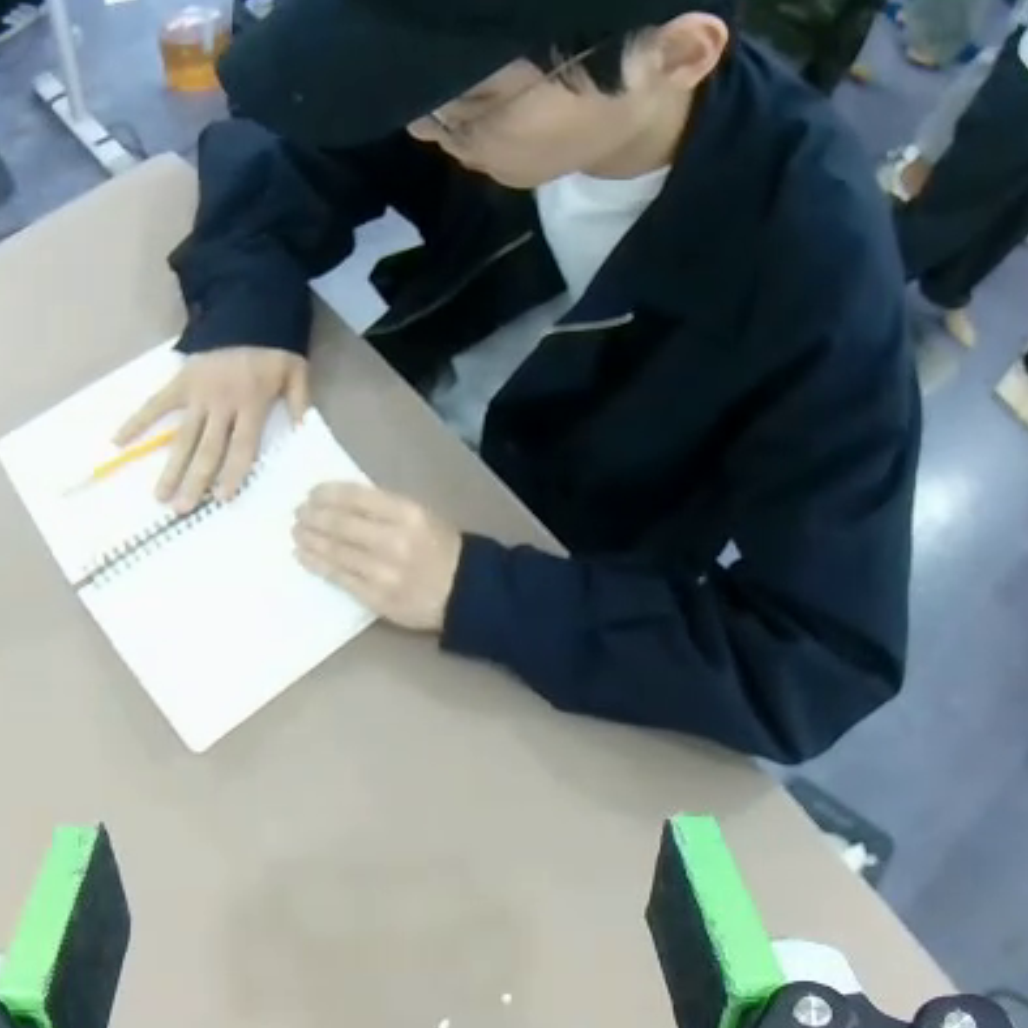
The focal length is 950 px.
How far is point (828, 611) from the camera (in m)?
0.539
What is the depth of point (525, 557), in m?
0.584
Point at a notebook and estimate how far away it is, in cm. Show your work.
Pixel: (204, 604)
Edges: (87, 606), (329, 434)
Apparent span = √((329 − 87)² + (606 − 434)²) = 297 px
Real span ≈ 20.9 cm
Distance = focal length × real span ÷ apparent span = 950 × 20.9 ÷ 297 = 66.9 cm
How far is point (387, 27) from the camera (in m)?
0.302
